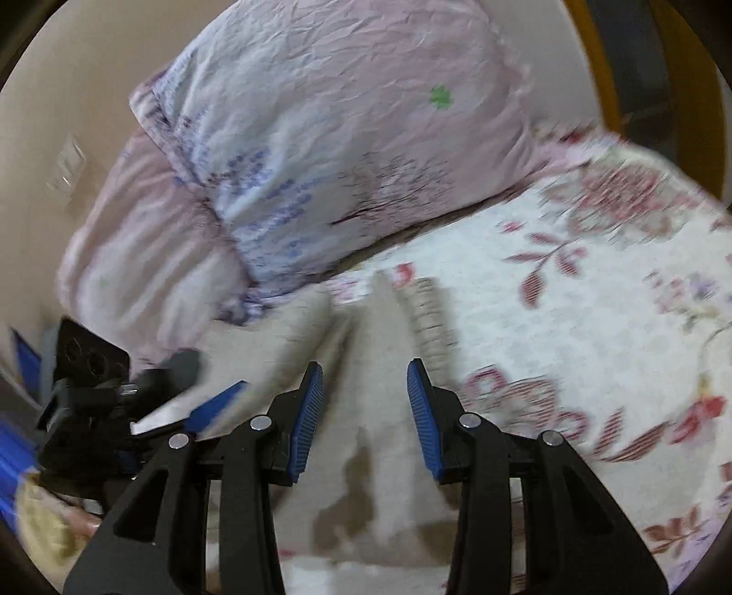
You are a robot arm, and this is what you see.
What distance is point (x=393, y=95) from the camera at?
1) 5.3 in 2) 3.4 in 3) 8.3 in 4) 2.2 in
3) 8.3 in
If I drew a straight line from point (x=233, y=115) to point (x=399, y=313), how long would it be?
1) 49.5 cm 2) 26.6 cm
2) 26.6 cm
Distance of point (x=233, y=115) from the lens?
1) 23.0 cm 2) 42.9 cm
1) 23.0 cm
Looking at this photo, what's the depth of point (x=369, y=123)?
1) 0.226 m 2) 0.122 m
1) 0.226 m
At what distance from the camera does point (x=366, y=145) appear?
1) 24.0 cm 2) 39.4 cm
1) 24.0 cm
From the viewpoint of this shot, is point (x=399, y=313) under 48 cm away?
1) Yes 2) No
1) Yes
